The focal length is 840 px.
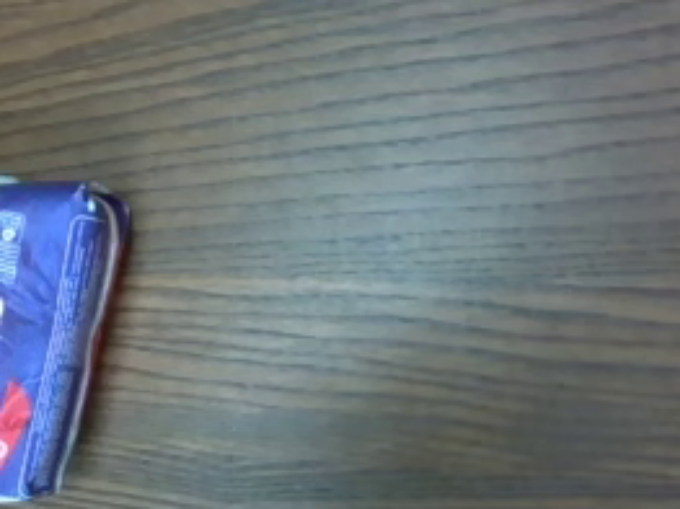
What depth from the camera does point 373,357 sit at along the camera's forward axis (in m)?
0.342

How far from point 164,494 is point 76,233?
0.394 ft

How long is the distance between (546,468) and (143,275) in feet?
0.572

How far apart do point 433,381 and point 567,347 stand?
5.0cm

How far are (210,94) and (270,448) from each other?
14.9 cm

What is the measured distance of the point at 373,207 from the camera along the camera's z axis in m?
0.347

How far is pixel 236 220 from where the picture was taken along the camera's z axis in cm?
34.9

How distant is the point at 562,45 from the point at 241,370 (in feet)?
0.575

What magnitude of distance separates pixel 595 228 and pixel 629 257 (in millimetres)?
15

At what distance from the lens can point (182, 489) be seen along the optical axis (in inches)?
13.45

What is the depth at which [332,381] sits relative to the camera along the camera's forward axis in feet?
1.123

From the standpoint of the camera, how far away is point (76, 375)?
0.315m

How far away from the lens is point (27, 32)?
14.21 inches

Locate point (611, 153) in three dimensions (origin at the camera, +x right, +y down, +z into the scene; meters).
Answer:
(0.097, -0.037, 0.343)

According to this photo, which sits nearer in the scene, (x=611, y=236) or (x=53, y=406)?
(x=53, y=406)

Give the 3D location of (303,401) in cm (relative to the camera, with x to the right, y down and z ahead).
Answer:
(-1.5, 6.0, 34.2)

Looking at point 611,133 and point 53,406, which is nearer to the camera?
point 53,406

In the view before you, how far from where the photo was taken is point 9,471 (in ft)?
0.963

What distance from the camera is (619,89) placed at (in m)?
0.345

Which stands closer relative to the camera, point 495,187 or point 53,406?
point 53,406

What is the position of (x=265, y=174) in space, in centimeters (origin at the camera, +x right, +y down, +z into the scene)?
(-3.2, -3.3, 35.0)
